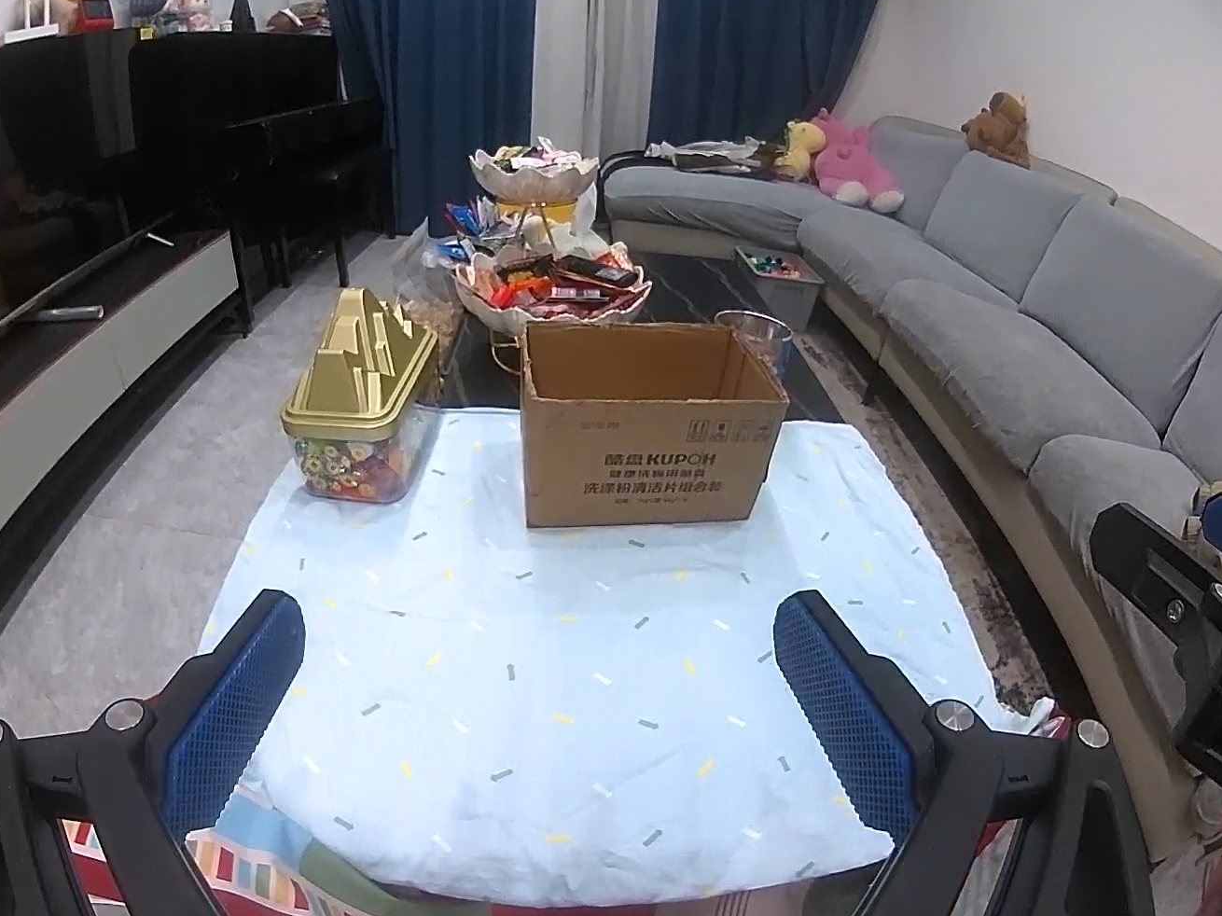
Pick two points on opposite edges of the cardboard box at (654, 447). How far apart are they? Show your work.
Actual span ≈ 20.5 cm
Edge pixels: (654, 324), (654, 521)
Apparent span = 521 − 324 = 197 px
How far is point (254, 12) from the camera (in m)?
1.913
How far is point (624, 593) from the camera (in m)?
0.488
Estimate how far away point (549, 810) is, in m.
0.326
